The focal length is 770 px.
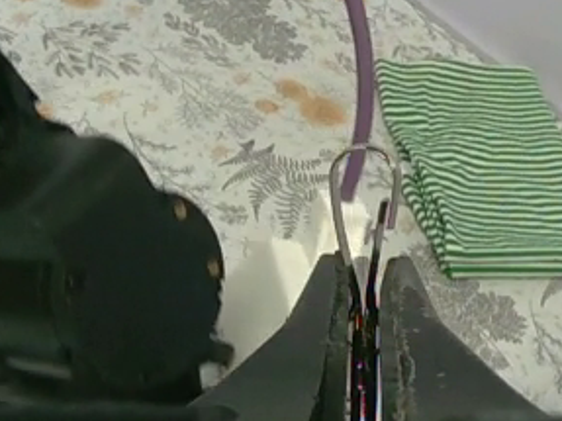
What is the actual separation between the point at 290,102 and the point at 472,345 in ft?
0.98

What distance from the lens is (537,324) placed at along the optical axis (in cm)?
61.8

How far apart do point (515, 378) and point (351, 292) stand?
50.1 cm

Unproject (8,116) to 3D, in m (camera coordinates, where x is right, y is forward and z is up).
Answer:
(-0.089, 0.265, 0.031)

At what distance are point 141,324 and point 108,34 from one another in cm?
60.5

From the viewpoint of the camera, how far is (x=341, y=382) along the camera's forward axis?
0.09 metres

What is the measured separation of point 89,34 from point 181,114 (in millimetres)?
138

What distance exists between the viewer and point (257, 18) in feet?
2.74

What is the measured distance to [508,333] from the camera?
605 millimetres

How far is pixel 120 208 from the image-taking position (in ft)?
0.69

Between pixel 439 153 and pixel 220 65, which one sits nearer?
pixel 439 153

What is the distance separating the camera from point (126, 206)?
21.3cm

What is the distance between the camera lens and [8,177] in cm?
22.2

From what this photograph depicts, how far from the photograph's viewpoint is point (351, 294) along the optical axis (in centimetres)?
12.0

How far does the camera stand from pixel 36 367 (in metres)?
0.23

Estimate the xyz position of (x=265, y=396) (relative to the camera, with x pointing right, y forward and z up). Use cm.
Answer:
(-0.1, 8.4, -2.0)

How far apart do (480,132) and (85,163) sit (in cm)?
59.8

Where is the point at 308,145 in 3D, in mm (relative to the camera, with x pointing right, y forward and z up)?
(27, 713, 60)
